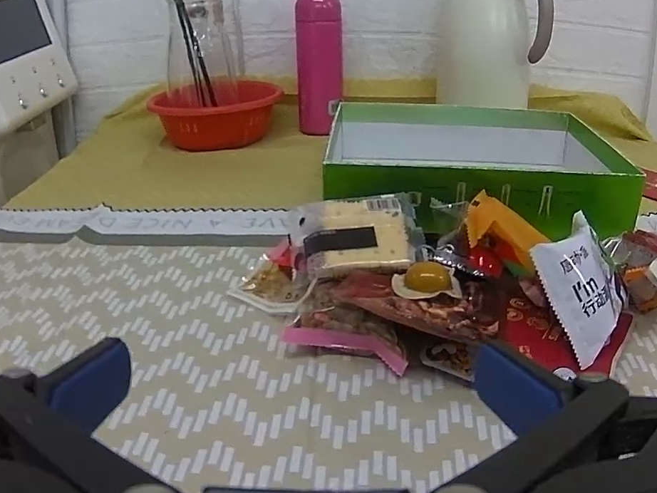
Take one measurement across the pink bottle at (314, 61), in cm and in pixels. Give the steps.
True size ≈ 6.1 cm
Edge pixels: (297, 62), (342, 61)
Size in pixels = sqrt((342 - 297)^2 + (62 - 61)^2) = 45 px
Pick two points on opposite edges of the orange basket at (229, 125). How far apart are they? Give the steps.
True size ≈ 14.6 cm
Edge pixels: (162, 125), (272, 108)
Size in pixels = sqrt((272 - 162)^2 + (125 - 108)^2) = 111 px
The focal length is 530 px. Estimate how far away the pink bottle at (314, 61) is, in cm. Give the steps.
Depth = focal length * true size / size in pixels = 530 * 6.1 / 45 = 71.8 cm
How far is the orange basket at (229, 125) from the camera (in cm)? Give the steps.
Depth = focal length * true size / size in pixels = 530 * 14.6 / 111 = 69.7 cm
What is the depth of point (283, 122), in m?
0.78
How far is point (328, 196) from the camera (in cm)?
43.6
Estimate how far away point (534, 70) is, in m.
0.76
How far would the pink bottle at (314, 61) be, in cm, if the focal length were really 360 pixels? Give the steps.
Depth = focal length * true size / size in pixels = 360 * 6.1 / 45 = 48.8 cm
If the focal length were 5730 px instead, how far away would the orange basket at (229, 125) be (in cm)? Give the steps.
Depth = focal length * true size / size in pixels = 5730 * 14.6 / 111 = 753.7 cm
